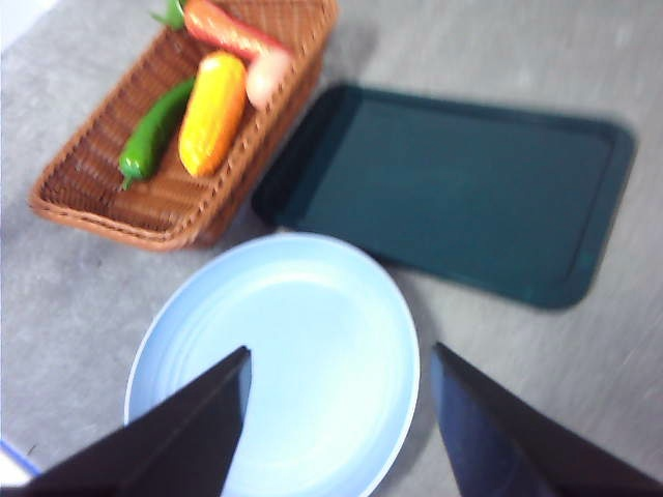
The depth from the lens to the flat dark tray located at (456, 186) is 14 inches.
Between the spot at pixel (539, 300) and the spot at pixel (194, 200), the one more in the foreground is the spot at pixel (539, 300).
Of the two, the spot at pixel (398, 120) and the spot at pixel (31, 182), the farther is the spot at pixel (31, 182).
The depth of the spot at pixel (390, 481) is 11 inches.
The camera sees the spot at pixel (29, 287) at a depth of 17 inches.
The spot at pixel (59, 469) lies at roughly 3 inches from the camera.
